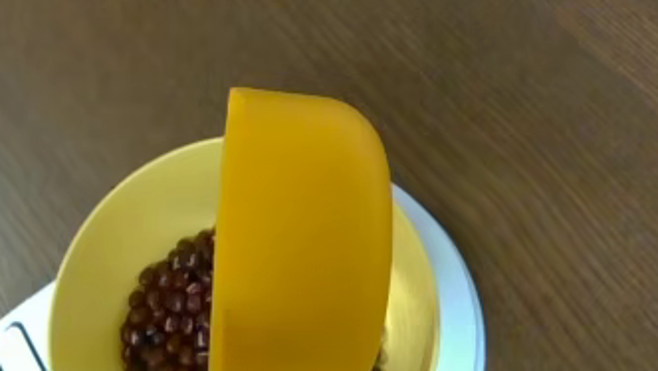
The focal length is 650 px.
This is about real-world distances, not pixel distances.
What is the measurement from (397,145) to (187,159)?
0.119 meters

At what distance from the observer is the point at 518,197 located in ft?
0.950

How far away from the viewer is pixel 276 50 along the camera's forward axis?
1.079 ft

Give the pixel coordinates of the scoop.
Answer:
[300, 258]

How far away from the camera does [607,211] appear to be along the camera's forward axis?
285mm

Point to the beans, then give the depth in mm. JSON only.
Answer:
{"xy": [173, 336], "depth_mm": 215}

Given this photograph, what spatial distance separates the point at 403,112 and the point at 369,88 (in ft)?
0.066

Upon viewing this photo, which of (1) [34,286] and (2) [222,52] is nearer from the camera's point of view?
(1) [34,286]

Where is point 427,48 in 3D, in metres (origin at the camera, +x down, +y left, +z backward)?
(-0.064, -0.045, -0.323)

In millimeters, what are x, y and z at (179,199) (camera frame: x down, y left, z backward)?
(5, 53, -222)

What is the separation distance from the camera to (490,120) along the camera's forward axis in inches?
12.04

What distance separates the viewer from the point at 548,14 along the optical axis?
1.071 feet

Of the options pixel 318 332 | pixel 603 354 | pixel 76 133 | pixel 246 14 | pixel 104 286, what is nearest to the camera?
pixel 318 332

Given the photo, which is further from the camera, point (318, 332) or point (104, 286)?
point (104, 286)

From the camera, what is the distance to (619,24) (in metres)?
0.322

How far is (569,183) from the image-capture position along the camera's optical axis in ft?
0.955

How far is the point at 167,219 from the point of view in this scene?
0.224m

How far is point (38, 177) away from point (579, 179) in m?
0.250

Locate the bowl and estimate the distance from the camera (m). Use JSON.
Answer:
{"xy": [94, 306], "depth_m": 0.206}

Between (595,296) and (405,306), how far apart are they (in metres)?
0.105
